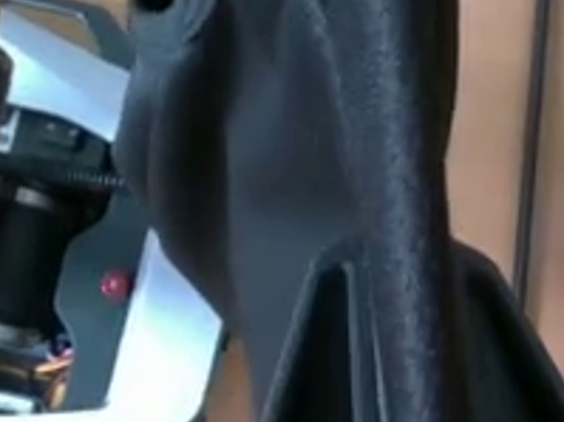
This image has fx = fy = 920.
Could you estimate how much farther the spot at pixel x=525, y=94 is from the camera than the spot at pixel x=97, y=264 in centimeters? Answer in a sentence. The additional distance from the camera to the spot at pixel x=525, y=94, beyond the spot at pixel x=97, y=264, is 26.5 cm.
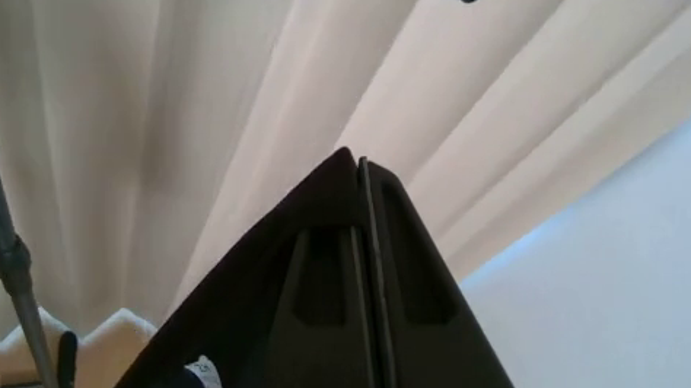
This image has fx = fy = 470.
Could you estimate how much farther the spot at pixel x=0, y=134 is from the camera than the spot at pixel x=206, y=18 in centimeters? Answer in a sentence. The additional distance from the camera to the spot at pixel x=0, y=134, beyond the spot at pixel x=206, y=18, is 9.2 cm.
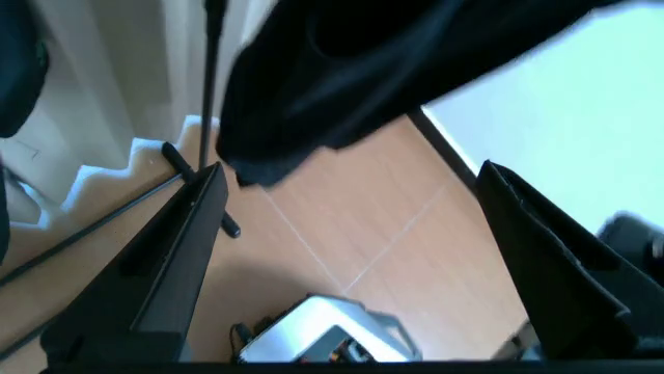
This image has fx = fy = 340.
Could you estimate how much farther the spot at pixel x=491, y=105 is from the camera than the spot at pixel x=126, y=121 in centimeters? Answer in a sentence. The additional distance from the camera to the spot at pixel x=491, y=105, beyond the spot at pixel x=126, y=121, is 35.8 cm.
